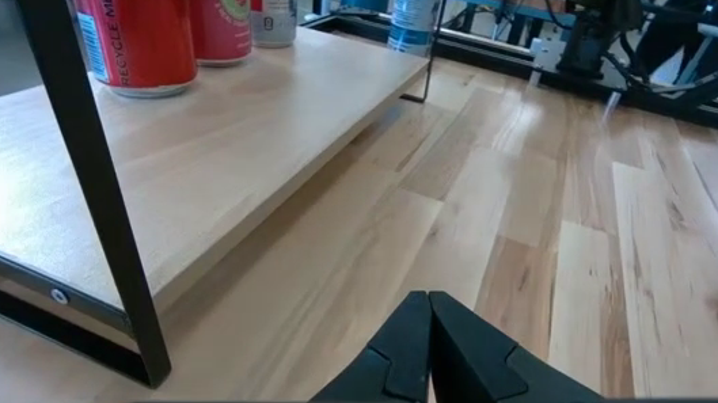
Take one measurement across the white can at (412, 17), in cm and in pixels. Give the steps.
Physical size ~ 5.3 cm
Endpoints: (393, 13), (434, 22)
Size in pixels = sqrt((434 - 393)**2 + (22 - 13)**2) = 42 px
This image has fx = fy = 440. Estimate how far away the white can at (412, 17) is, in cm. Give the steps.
Distance from the camera = focal length * physical size / size in pixels = 440 * 5.3 / 42 = 55.5 cm
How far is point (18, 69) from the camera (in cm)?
233.8
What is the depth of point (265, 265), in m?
0.253
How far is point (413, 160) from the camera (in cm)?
37.9
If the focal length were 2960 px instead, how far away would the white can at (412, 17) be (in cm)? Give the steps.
Distance from the camera = focal length * physical size / size in pixels = 2960 * 5.3 / 42 = 373.5 cm
